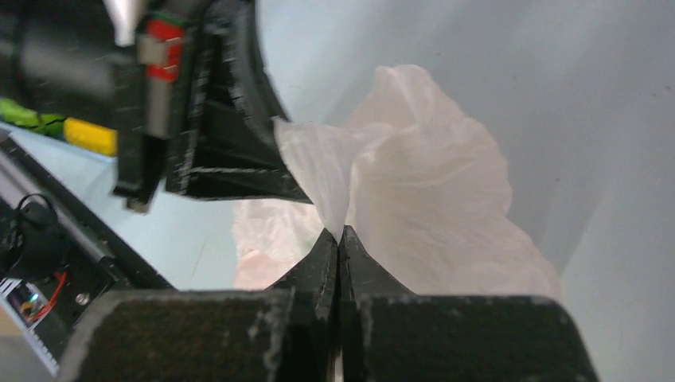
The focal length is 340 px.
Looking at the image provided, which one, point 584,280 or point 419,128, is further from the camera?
point 584,280

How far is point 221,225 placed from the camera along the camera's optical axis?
0.44 m

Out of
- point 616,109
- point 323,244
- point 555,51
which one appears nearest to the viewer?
point 323,244

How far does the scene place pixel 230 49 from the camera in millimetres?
118

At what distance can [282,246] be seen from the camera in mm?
222

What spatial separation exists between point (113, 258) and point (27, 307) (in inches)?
4.68

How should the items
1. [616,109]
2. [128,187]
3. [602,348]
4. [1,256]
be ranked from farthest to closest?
[616,109] > [1,256] > [602,348] > [128,187]

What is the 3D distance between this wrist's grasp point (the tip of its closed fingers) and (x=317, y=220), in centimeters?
5.4

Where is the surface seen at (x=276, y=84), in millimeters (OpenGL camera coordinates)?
(-94, 159, -505)

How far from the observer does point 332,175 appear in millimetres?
158

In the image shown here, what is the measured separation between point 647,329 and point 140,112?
17.86 inches

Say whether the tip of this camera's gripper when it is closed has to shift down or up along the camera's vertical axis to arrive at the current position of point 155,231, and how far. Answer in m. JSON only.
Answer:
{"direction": "down", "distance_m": 0.034}

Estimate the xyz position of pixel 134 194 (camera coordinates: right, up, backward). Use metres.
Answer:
(-0.090, -0.001, -0.148)

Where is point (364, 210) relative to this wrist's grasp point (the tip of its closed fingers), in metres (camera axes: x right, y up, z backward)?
(0.013, 0.008, -0.026)

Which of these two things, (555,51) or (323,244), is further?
(555,51)

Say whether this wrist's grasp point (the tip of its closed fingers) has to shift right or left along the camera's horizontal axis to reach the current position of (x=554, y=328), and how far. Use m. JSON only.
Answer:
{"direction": "right", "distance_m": 0.021}

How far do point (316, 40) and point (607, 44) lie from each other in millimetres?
398

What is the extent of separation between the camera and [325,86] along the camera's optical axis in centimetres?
49.0

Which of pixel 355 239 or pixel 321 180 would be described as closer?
pixel 355 239

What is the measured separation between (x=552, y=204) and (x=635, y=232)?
83 millimetres

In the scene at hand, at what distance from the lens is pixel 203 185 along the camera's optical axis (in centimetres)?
17.6

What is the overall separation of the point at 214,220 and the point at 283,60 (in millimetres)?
260

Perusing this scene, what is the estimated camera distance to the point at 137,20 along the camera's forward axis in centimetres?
9.9

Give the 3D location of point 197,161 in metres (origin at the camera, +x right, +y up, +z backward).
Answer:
(-0.067, 0.014, -0.160)

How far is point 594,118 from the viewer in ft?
1.35

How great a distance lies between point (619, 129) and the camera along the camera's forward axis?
0.40m

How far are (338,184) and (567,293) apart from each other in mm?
324
